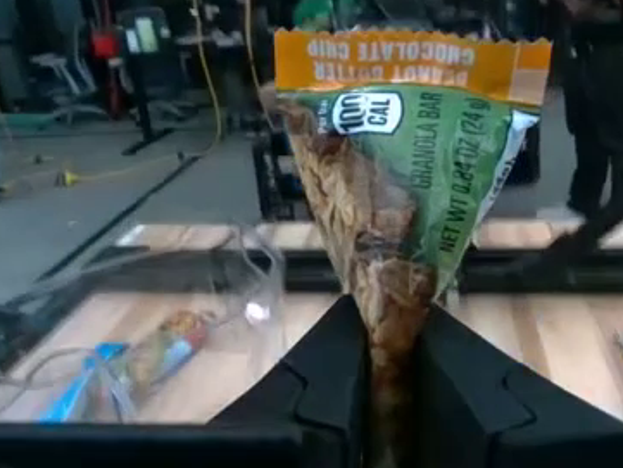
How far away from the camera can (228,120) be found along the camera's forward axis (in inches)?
173.91

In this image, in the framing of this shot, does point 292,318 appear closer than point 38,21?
Yes

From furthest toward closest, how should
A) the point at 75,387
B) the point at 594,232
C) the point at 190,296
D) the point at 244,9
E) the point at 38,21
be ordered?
the point at 38,21, the point at 244,9, the point at 190,296, the point at 594,232, the point at 75,387

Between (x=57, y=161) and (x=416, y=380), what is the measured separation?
4.697m

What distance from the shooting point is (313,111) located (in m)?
0.091

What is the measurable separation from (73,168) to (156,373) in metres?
4.049

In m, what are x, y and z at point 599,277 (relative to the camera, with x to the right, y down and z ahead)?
(0.281, 0.042, 0.534)

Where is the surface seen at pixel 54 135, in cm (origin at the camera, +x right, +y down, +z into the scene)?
(-231.2, -88.9, 508.9)

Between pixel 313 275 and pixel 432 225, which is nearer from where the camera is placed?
pixel 432 225

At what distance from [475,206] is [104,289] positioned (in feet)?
2.077

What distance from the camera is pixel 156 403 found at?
0.467 m

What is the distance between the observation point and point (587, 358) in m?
0.457

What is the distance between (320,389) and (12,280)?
2901 mm

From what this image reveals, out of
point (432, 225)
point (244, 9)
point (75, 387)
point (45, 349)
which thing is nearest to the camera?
point (432, 225)

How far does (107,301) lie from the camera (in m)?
0.635

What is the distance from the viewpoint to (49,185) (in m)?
3.851

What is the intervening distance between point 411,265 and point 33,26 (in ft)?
17.954

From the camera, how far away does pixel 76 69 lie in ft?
15.997

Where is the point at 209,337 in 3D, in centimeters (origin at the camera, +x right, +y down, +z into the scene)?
(-9.8, 10.0, 54.5)

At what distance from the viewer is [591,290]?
0.538 metres

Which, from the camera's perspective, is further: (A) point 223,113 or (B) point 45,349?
(A) point 223,113

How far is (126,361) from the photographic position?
0.505 meters
